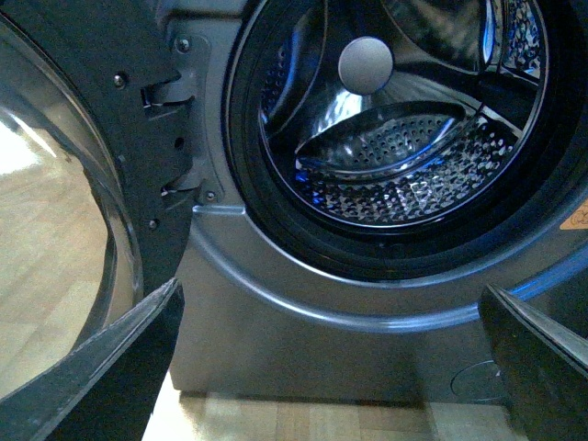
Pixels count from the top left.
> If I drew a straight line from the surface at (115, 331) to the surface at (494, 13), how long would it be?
84.2 cm
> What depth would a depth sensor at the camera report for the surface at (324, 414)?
62.1 cm
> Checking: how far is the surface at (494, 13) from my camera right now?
67.8 cm
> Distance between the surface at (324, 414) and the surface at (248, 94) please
53.2 cm
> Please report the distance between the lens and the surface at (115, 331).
7.6 cm
